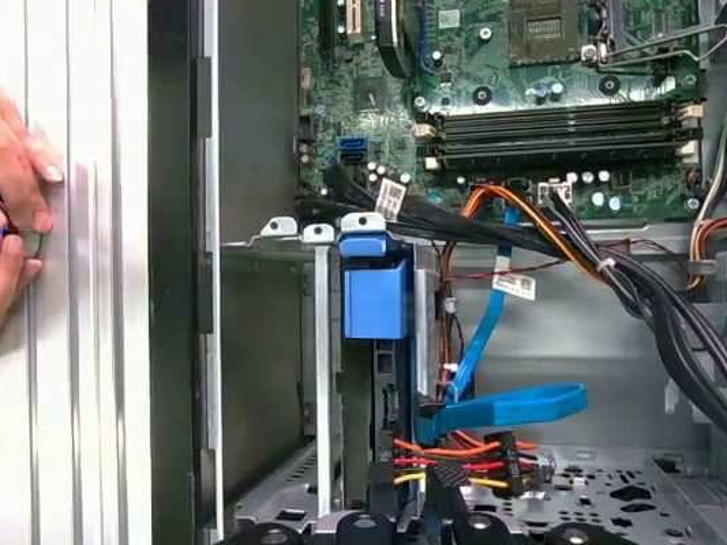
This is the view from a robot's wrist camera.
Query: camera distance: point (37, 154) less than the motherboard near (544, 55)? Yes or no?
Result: no
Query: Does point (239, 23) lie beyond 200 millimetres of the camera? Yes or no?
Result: yes
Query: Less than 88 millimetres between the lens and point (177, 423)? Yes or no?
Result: no
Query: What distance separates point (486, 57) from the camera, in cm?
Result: 34.0 centimetres
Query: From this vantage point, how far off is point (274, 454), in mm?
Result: 307 millimetres
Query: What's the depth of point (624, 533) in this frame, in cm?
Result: 23.9 centimetres
